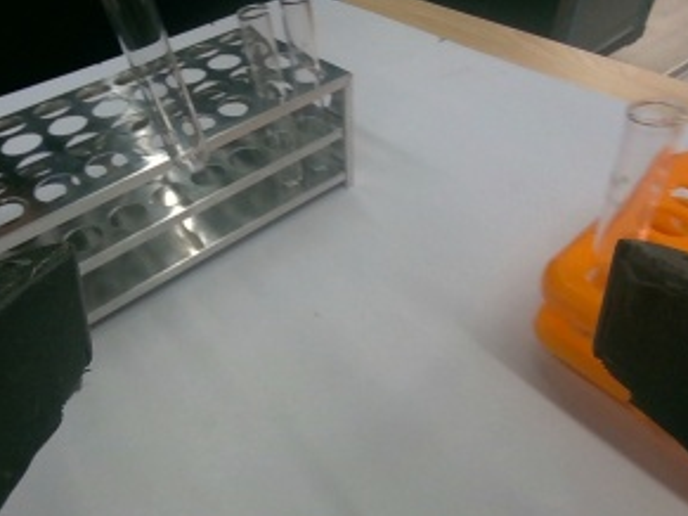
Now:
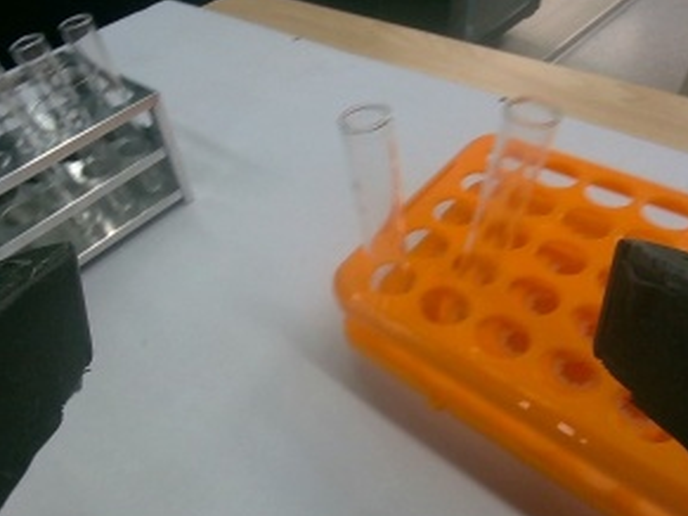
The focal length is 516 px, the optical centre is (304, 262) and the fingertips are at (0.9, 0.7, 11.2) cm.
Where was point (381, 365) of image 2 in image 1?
[566, 361]
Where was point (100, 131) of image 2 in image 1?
[294, 105]
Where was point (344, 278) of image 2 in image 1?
[559, 267]
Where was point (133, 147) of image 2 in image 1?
[315, 125]
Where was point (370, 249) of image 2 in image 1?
[597, 243]
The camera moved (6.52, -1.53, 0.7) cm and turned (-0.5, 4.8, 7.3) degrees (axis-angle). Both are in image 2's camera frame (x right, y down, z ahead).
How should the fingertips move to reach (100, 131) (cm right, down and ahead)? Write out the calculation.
Same point in image 1: (294, 105)
Lens distortion: small
Corrected for the turn = (294, 105) rotated by (0.5, -4.8, -7.3) degrees = (230, 104)
Shift in x = 230 − 100 = 130 px
Pixels from centre = 230 − 304 = -74 px
Depth = (focal length × move right − pixels from centre × move ahead) / shift = (516 × 6.52 − (-74) × 0.7) / 130 = (3364.32 − (-51.8)) / 130 = 3416.12 / 130 = 26.3 cm
Right of the camera = (x − centre x) × depth / focal length = (100 − 304) × 26.3 / 516 = -10.4 cm
Down from the camera = (y − centre y) × depth / focal length = (131 − 262) × 26.3 / 516 = -6.7 cm
Offset = (right, down, depth) − fingertips = (-10.4, -6.7, 26.3) − (0.9, 0.7, 11.2) = (-11.3, -7.4, 15.1) cm
Between the fingers? no
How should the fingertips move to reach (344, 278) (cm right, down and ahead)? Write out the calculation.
Same point in image 1: (559, 267)
Lens distortion: small
Corrected for the turn = (559, 267) rotated by (0.5, -4.8, -7.3) degrees = (506, 234)
Shift in x = 506 − 344 = 162 px
Pixels from centre = 506 − 304 = 202 px
Depth = (focal length × move right − pixels from centre × move ahead) / shift = (516 × 6.52 − 202 × 0.7) / 162 = (3364.32 − 141.4) / 162 = 3222.92 / 162 = 19.9 cm
Right of the camera = (x − centre x) × depth / focal length = (344 − 304) × 19.9 / 516 = 1.5 cm
Down from the camera = (y − centre y) × depth / focal length = (278 − 262) × 19.9 / 516 = 0.6 cm
Offset = (right, down, depth) − fingertips = (1.5, 0.6, 19.9) − (0.9, 0.7, 11.2) = (0.6, -0.1, 8.7) cm
Between the fingers? no
